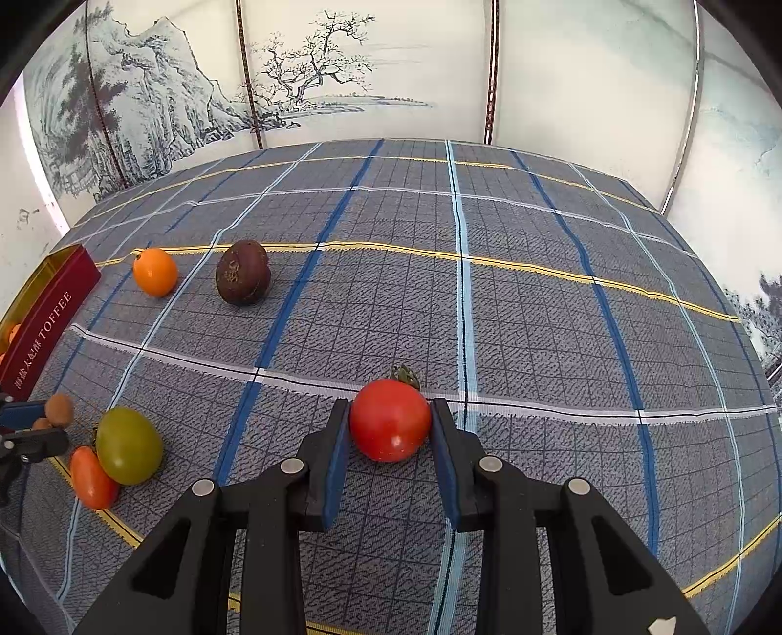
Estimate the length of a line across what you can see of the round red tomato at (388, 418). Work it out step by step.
True size ≈ 3.2 cm
Endpoints: (371, 381), (407, 458)
Size in the image = √((407 − 371)² + (458 − 381)²) = 85 px
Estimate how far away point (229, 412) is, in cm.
12.9
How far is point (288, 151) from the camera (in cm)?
40.3
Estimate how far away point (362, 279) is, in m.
0.185
